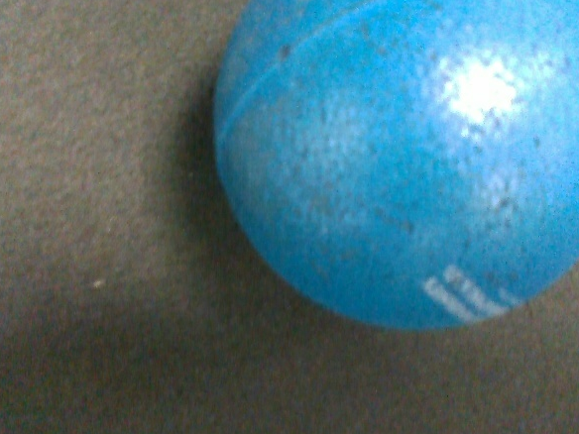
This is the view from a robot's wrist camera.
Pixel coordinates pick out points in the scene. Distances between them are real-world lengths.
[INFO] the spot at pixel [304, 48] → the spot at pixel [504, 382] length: 9 centimeters
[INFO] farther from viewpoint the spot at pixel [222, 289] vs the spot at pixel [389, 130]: The spot at pixel [222, 289]
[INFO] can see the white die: No
